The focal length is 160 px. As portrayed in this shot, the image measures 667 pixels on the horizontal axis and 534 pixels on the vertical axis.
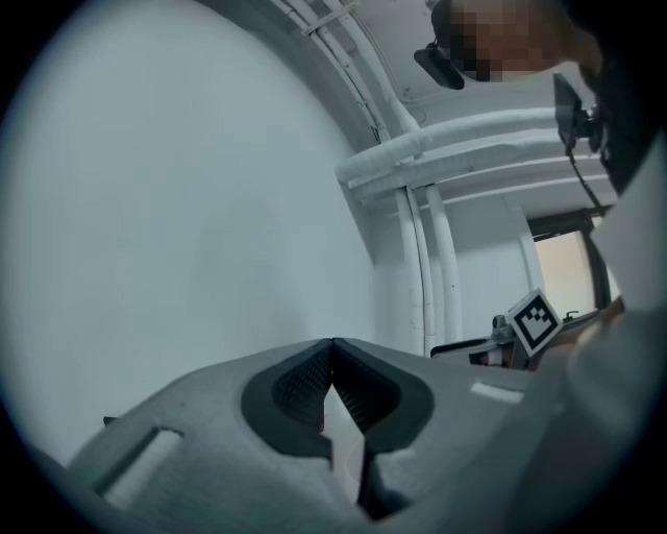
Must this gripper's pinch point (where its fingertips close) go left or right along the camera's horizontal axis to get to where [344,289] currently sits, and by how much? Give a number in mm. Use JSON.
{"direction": "right", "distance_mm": 42}

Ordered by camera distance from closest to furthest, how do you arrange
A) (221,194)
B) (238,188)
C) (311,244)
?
(221,194) → (238,188) → (311,244)

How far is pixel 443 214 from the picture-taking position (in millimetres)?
782

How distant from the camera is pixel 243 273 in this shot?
0.365 meters

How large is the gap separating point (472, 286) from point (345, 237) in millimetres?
838

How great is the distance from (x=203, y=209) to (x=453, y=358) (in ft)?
1.831

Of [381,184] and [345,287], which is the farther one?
[381,184]

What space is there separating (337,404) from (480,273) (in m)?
1.077

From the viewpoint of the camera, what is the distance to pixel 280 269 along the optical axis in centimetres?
46.7

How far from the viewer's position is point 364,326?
89.4 cm

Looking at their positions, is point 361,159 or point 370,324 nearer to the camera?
point 361,159

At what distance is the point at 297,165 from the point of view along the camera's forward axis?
590mm

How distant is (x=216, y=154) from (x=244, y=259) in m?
0.300

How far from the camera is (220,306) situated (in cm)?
30.5

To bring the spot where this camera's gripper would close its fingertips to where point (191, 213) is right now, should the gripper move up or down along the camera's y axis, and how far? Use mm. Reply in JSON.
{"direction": "up", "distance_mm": 169}

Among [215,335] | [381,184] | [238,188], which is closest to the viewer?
[215,335]

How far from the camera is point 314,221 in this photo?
0.639m

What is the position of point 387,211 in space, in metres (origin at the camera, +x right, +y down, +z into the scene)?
(0.434, -0.447, 1.220)

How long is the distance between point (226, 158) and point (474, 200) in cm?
139.4

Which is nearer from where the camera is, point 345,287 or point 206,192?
point 206,192

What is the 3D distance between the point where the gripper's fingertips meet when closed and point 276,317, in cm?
37.6

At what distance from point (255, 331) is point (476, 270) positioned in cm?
117.2

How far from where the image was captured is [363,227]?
1.102m

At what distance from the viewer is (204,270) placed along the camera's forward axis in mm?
287

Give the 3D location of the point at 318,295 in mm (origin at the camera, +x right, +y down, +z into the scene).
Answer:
(-61, 116, 596)

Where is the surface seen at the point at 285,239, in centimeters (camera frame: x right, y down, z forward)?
(-16.0, -8.5, 49.5)

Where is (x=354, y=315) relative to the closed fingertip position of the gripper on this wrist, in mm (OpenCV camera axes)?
(102, 215, 707)
